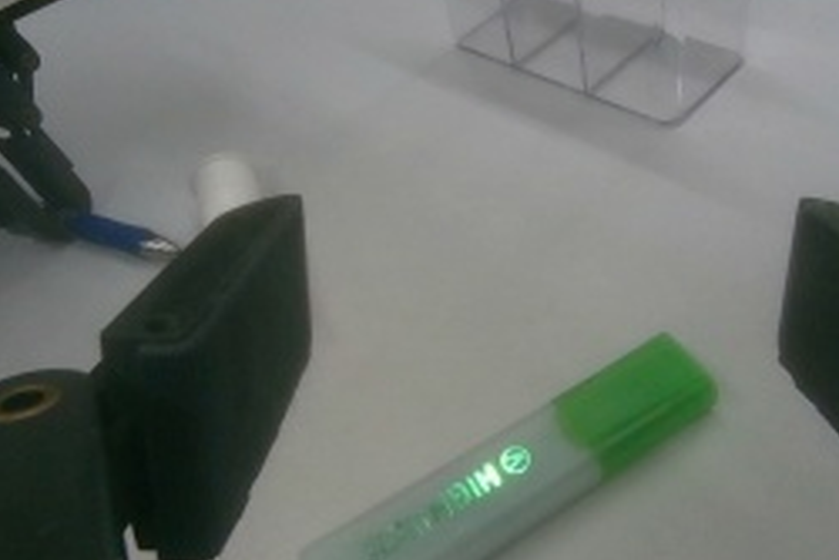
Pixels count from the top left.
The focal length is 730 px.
<question>Out of the green highlighter at pixel (x=448, y=521) and the blue pen at pixel (x=95, y=229), which is closer in?
A. the green highlighter B. the blue pen</question>
<answer>A</answer>
<question>narrower than 1 cm, the green cap at pixel (x=649, y=394)?
A. No B. Yes</question>
<answer>A</answer>
<question>Can u tell how long the green cap at pixel (x=649, y=394) is
A. 2.3 cm B. 4.0 cm</question>
<answer>B</answer>
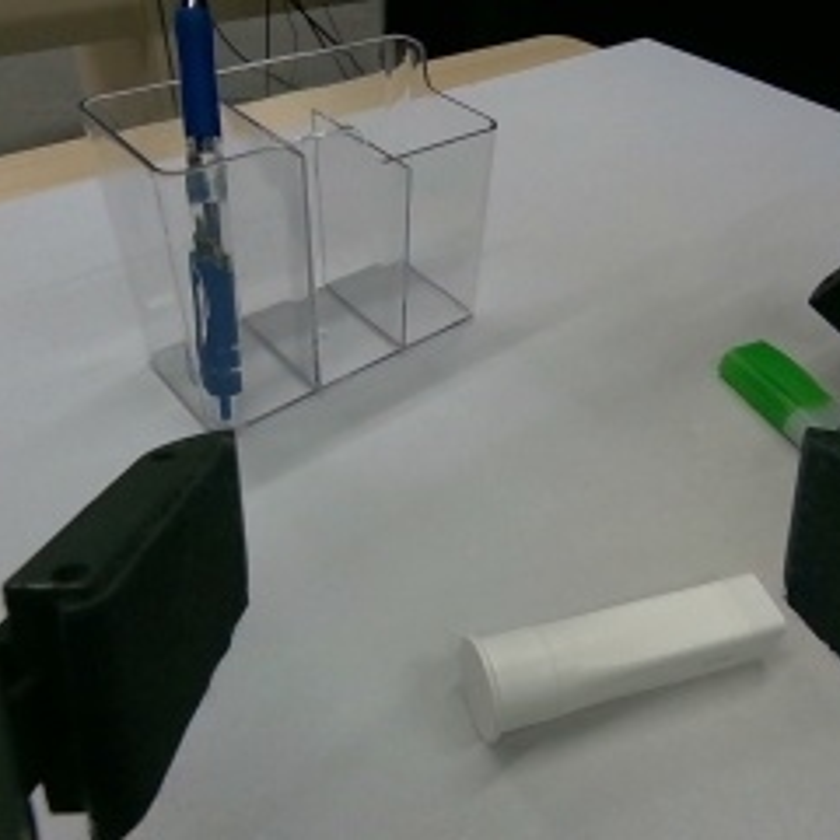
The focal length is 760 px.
<question>Out of the green-capped marker at pixel (x=764, y=376) and the white cylindrical tube at pixel (x=544, y=670), which is closer in?
A. the white cylindrical tube B. the green-capped marker</question>
<answer>A</answer>
<question>narrower than 1 cm, the white cylindrical tube at pixel (x=544, y=670)?
A. No B. Yes</question>
<answer>A</answer>
<question>Can u tell how long the white cylindrical tube at pixel (x=544, y=670) is
A. 8.9 cm B. 5.1 cm</question>
<answer>A</answer>
